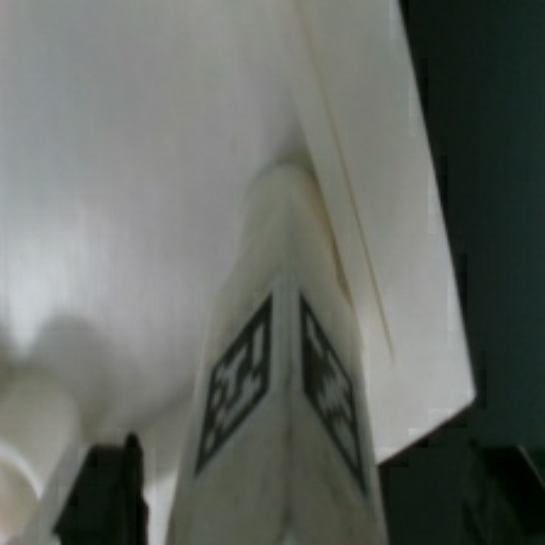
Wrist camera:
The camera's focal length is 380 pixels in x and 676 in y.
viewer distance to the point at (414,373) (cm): 12.0
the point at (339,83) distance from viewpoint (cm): 9.6
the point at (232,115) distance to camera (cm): 12.4
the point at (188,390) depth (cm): 15.5
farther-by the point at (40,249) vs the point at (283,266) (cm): 5.1
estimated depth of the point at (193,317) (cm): 14.6
